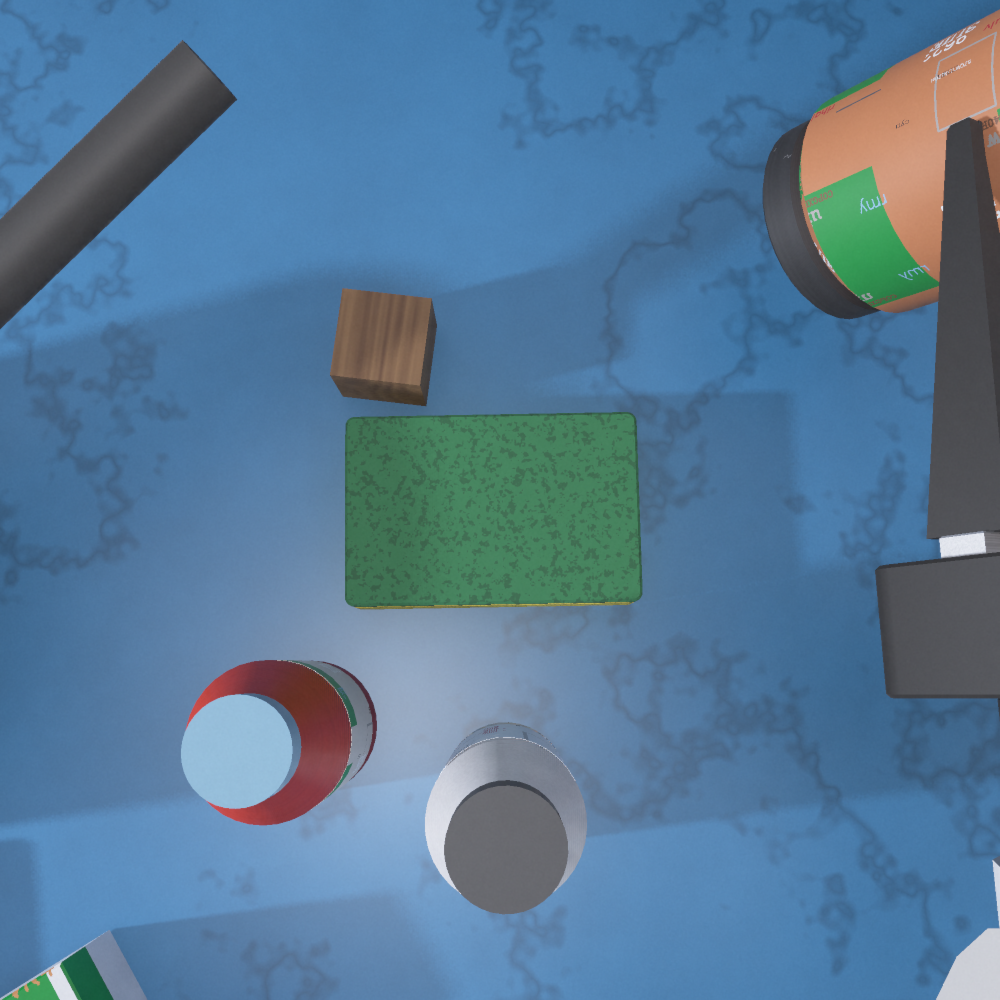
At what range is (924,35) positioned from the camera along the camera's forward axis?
1.491 ft

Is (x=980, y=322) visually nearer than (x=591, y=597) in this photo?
Yes

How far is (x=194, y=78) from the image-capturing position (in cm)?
32.1

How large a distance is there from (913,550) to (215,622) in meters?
0.266

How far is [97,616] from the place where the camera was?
1.383 feet

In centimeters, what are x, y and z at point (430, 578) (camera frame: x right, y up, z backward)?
(-2.5, -2.8, -39.7)

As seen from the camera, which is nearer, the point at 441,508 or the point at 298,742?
the point at 298,742

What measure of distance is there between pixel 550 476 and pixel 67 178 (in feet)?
0.606

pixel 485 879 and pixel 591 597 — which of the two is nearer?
pixel 485 879

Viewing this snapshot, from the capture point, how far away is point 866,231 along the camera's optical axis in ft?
1.095

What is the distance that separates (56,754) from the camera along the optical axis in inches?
16.31

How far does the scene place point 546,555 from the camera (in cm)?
39.8

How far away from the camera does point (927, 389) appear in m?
0.433

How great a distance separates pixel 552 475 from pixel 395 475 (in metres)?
0.057

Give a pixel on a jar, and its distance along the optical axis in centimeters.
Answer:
[881, 177], 32.4 centimeters

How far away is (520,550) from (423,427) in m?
0.057

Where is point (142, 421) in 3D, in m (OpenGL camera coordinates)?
(-0.139, 0.030, -0.433)

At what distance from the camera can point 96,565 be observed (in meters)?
0.424
